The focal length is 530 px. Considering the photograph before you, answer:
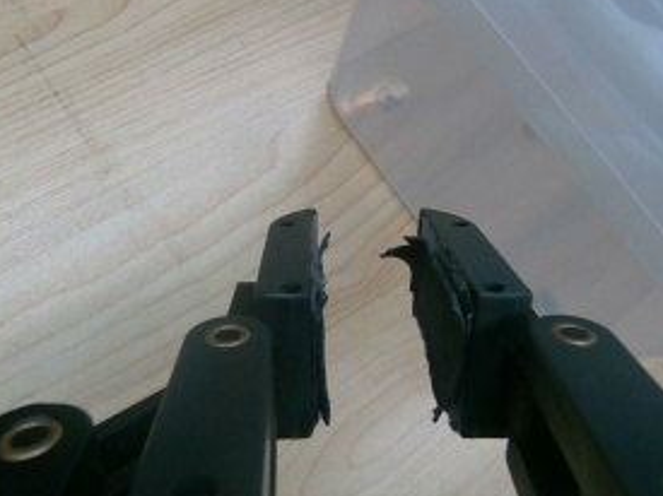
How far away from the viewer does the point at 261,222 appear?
218mm

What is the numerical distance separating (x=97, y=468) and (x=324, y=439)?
0.145 m

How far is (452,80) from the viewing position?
175 mm

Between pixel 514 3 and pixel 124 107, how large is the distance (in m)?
0.160

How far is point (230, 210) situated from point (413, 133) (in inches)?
3.15

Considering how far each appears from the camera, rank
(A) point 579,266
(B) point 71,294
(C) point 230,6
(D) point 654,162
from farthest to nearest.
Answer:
(C) point 230,6, (B) point 71,294, (A) point 579,266, (D) point 654,162

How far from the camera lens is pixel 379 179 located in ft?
0.775

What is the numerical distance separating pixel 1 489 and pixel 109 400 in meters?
0.145

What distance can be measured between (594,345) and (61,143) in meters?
0.210

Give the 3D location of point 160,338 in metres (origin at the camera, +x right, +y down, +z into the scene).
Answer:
(-0.064, 0.034, 0.195)

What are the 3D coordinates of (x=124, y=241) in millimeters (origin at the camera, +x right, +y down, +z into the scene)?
(-81, -2, 204)

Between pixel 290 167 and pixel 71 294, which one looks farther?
pixel 290 167

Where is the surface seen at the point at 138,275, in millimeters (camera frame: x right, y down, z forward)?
(-74, 11, 201)

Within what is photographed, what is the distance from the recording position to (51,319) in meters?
0.190

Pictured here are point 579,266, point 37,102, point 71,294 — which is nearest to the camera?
point 579,266

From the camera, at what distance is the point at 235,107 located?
233 millimetres

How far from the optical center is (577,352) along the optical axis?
7.0 cm

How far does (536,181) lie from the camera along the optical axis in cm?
16.5

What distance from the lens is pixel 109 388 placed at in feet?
0.610

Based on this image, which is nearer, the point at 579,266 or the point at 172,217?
the point at 579,266

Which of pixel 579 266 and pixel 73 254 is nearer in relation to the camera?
pixel 579 266

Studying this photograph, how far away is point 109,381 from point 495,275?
0.154m

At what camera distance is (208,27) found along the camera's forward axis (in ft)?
0.798
